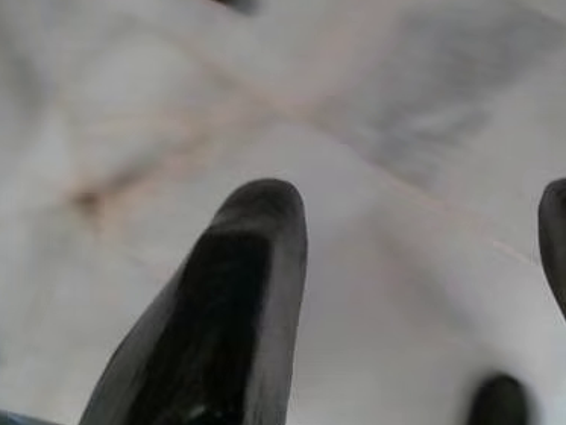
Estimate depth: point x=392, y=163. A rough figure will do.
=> 27 inches
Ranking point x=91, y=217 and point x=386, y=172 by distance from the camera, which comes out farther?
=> point x=91, y=217
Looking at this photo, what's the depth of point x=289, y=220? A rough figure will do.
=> 3 inches
